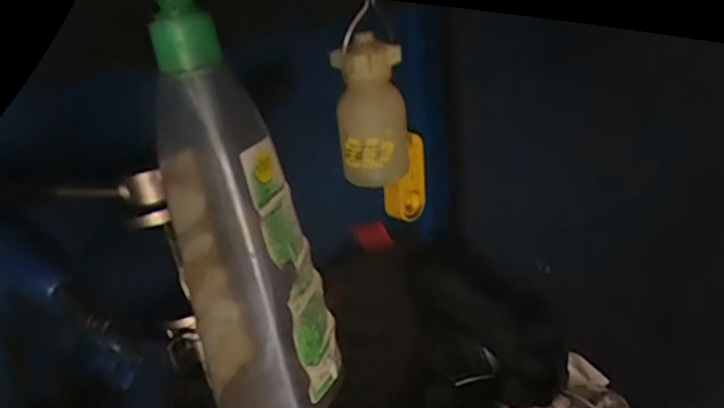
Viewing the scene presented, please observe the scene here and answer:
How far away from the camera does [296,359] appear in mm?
275

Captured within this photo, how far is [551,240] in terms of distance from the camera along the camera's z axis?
68.8cm

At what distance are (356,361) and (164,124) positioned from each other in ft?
1.861

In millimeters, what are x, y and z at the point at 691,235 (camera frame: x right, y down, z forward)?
(344, 33, 636)

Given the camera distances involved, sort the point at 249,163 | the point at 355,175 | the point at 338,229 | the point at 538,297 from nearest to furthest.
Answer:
the point at 249,163
the point at 355,175
the point at 338,229
the point at 538,297

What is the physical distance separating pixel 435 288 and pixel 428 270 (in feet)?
0.077

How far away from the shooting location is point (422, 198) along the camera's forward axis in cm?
74.3

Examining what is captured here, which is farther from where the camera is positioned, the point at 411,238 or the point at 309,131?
the point at 411,238

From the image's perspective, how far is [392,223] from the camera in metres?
0.727

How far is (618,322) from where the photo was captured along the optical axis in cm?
78.0

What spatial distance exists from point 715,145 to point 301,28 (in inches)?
14.39

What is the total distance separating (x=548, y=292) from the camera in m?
0.790

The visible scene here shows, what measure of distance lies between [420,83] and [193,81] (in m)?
0.427

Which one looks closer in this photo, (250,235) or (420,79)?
(250,235)

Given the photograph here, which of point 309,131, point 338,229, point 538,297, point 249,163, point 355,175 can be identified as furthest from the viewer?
point 538,297

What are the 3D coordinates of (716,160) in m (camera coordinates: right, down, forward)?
(0.286, -0.035, 0.493)

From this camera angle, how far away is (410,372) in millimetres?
760

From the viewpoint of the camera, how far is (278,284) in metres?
0.267

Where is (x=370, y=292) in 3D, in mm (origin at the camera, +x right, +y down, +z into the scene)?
(10, 106, 727)

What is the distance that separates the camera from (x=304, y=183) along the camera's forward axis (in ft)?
2.210

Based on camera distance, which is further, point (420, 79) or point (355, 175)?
point (420, 79)

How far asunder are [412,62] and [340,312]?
1.031ft

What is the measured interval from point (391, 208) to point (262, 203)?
0.474 m
